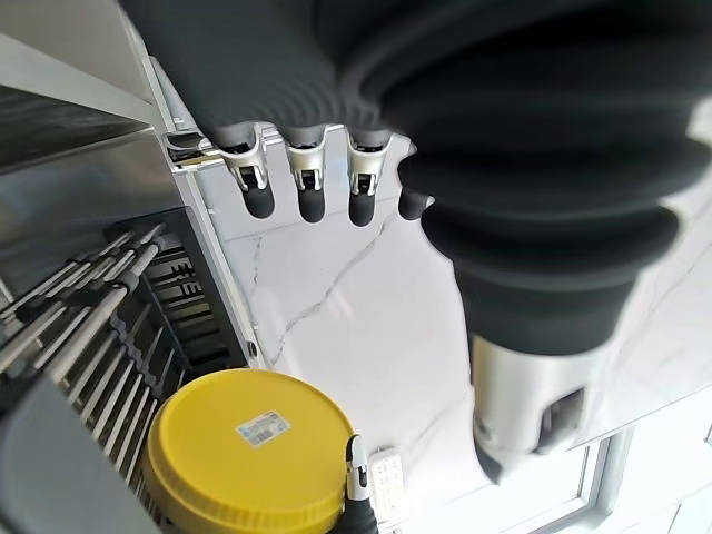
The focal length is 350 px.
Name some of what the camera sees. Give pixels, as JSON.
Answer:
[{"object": "plate", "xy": [249, 462]}]

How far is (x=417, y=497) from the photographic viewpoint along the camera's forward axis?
92.1cm

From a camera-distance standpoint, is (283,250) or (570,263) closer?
(570,263)

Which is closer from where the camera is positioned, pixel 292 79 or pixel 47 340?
pixel 292 79

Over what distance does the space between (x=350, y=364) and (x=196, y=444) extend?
435 mm

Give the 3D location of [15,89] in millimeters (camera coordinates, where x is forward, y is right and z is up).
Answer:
(121, -124, 70)

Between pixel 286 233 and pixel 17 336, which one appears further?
pixel 286 233

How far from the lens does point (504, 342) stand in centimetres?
6.8

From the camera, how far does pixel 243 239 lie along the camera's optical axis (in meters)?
0.553

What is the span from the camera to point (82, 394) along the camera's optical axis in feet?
0.768

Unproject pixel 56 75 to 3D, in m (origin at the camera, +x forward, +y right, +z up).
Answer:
(0.152, -0.135, 0.093)

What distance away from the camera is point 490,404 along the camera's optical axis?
8.0cm

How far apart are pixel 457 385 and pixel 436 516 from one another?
0.456 metres

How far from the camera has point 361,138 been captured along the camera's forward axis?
131 mm

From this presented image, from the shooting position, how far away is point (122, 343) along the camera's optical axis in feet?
0.979

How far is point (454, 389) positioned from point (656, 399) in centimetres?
67.9

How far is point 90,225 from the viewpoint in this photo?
0.349 m

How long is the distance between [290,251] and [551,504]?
1212 mm
